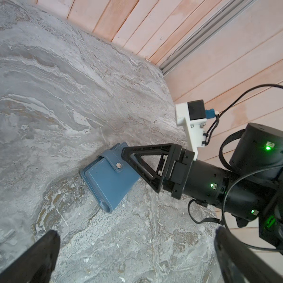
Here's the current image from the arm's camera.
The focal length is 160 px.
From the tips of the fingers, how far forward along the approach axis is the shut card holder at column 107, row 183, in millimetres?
It's 136 mm.

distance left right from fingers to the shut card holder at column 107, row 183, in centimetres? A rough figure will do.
4 cm left, approximately.

